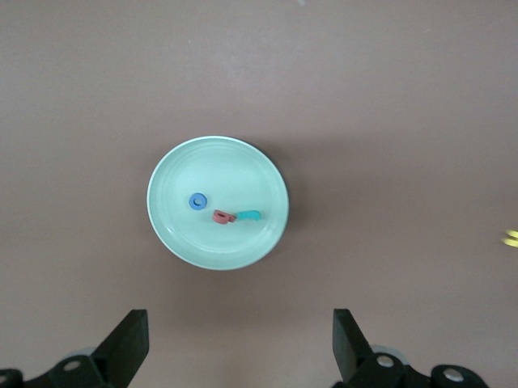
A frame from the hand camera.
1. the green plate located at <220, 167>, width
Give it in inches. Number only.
8
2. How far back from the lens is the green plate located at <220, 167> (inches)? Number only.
18
